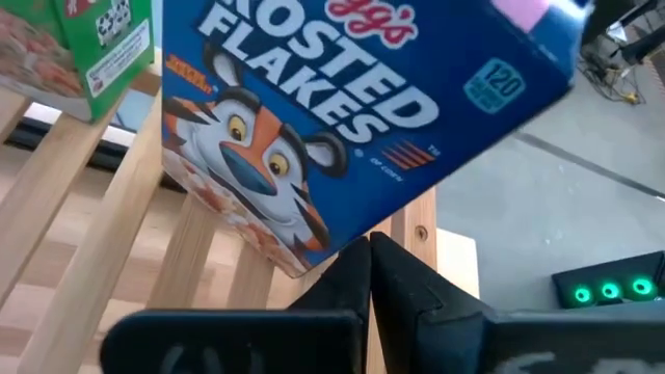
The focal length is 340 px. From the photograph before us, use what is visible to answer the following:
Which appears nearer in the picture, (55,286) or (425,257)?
(425,257)

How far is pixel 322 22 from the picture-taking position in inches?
2.14

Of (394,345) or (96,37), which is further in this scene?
(96,37)

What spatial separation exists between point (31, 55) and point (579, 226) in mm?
2439

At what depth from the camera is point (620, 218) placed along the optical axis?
2206 mm

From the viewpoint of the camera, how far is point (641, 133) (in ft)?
9.449

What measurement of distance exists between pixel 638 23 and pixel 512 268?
3221 mm

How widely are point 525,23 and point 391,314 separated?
0.061 metres

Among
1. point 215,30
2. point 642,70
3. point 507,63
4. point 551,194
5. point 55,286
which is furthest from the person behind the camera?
point 642,70

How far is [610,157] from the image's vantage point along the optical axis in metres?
2.490

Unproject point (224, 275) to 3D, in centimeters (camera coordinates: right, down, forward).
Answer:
(-9.8, 7.5, 28.8)

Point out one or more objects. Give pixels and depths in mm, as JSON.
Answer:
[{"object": "blue box", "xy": [343, 114], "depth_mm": 65}]

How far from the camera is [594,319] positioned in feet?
0.115

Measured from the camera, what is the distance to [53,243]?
25.0 cm

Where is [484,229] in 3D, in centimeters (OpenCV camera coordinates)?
(72.1, 20.5, 166.5)

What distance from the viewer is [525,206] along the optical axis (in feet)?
6.129

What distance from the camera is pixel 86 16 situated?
100 mm

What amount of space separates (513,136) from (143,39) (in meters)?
2.305
